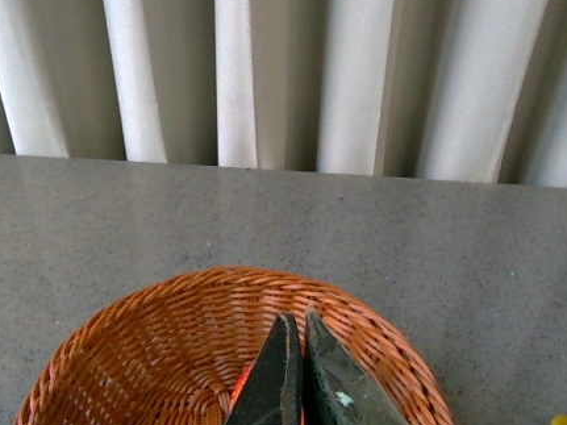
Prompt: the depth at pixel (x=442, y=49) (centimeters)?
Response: Approx. 60.6 centimeters.

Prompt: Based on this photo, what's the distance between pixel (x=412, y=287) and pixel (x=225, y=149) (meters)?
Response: Approx. 0.295 meters.

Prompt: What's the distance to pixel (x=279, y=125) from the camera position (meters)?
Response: Approx. 0.640 meters.

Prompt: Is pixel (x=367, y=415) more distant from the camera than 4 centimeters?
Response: Yes.

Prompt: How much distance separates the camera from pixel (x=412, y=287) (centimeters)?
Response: Approx. 48.5 centimeters.

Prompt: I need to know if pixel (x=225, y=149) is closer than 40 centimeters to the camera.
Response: No.

